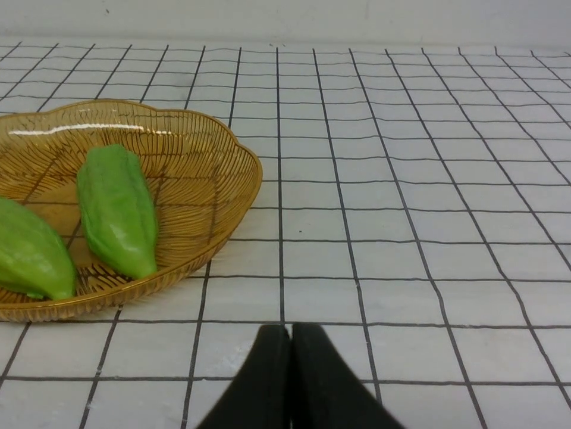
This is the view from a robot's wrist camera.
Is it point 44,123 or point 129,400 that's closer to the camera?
Point 129,400.
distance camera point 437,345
0.306 m.
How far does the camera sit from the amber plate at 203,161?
0.442 m.
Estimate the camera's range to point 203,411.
0.262 m.
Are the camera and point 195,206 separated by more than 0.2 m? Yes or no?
Yes.
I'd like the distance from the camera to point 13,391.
0.267 m.
